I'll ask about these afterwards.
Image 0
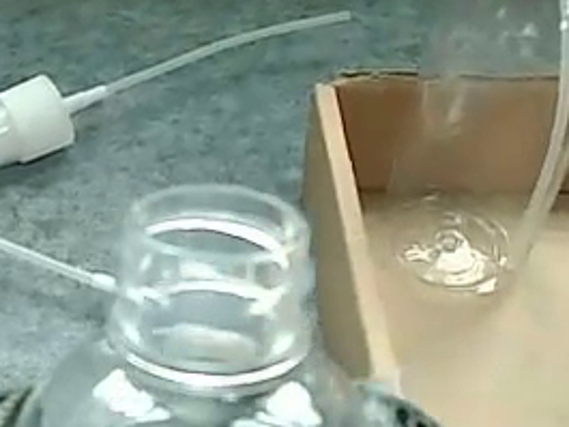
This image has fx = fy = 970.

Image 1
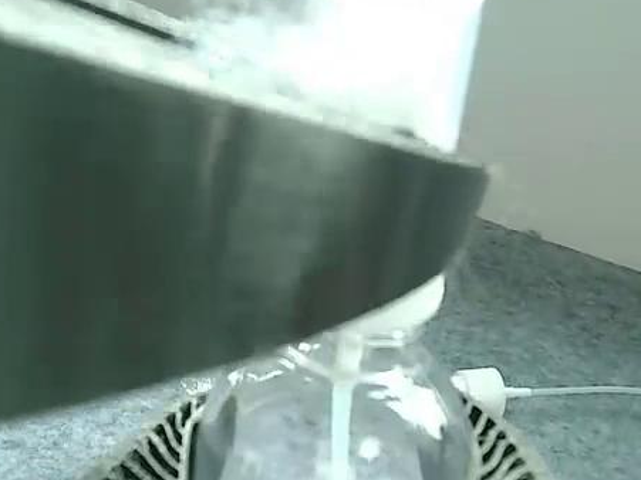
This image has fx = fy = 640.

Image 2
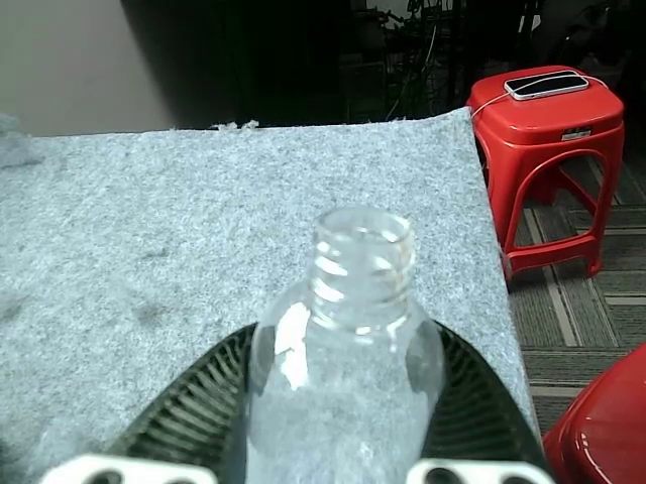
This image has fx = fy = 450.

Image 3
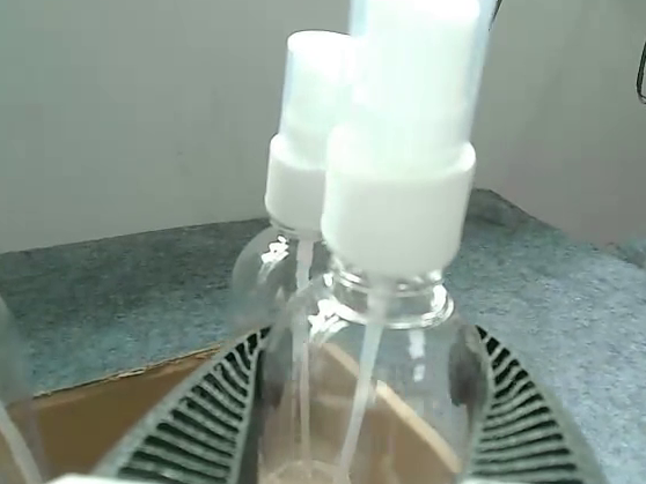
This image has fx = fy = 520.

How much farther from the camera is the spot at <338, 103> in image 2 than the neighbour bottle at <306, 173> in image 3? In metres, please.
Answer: 1.776 meters
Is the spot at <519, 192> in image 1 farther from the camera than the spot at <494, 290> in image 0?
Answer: yes
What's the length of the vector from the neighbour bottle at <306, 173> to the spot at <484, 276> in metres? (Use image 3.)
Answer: 0.251 meters
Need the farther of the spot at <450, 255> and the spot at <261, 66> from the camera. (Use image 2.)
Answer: the spot at <261, 66>
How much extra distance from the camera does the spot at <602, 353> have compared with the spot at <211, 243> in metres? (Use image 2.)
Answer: 0.734 meters
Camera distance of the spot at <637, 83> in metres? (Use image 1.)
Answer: 0.394 meters
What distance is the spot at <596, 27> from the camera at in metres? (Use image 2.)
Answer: 1.412 meters
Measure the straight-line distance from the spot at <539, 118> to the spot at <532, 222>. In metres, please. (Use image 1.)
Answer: 0.073 meters
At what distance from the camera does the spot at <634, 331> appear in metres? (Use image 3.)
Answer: 0.286 meters
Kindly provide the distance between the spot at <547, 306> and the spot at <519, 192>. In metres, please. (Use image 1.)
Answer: 0.097 meters
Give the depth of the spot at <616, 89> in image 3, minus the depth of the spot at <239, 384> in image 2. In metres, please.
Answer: 0.444 meters
